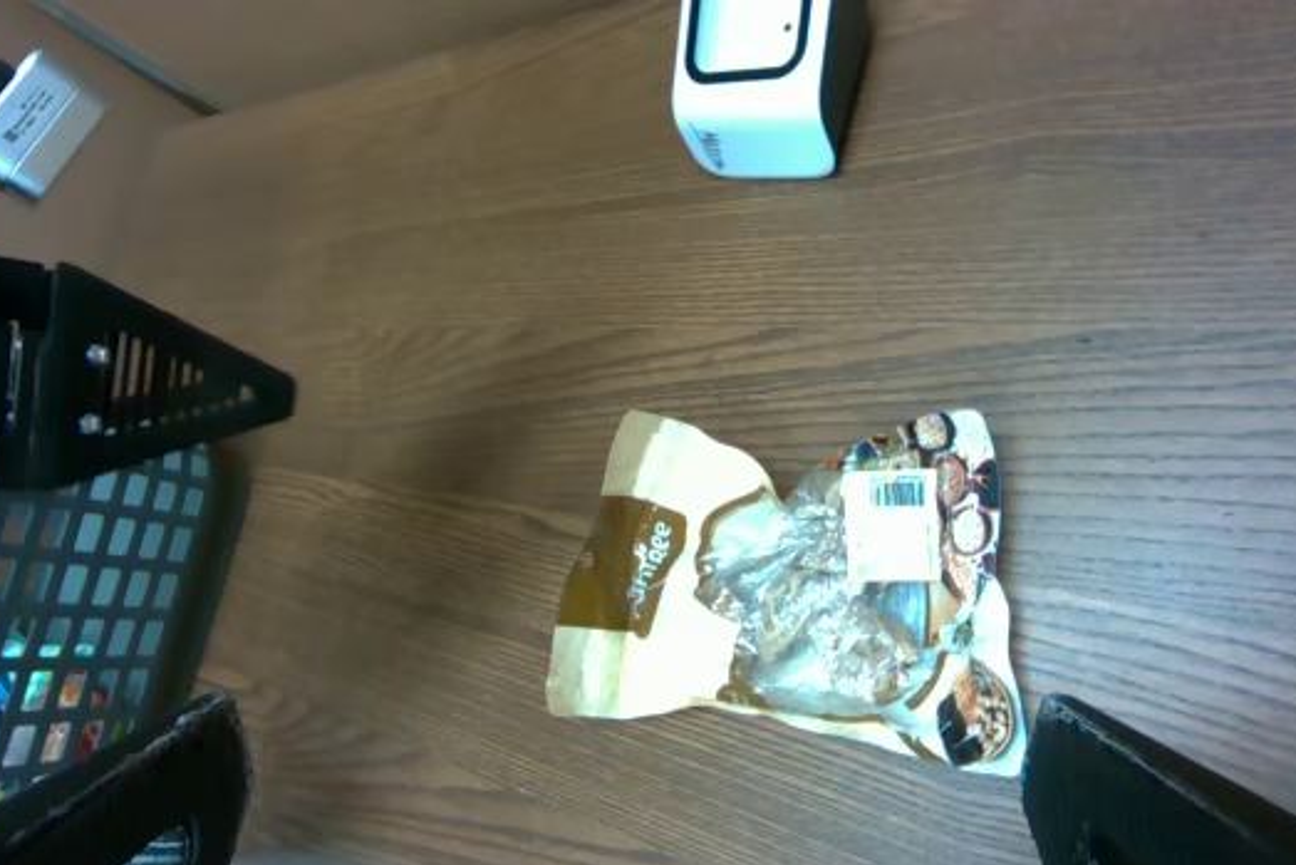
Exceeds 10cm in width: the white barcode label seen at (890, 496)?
no
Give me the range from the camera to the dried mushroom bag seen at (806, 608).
approx. 37.0cm
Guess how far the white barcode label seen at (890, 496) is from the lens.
approx. 36.1cm
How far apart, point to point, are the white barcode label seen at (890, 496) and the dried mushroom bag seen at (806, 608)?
approx. 6.4cm
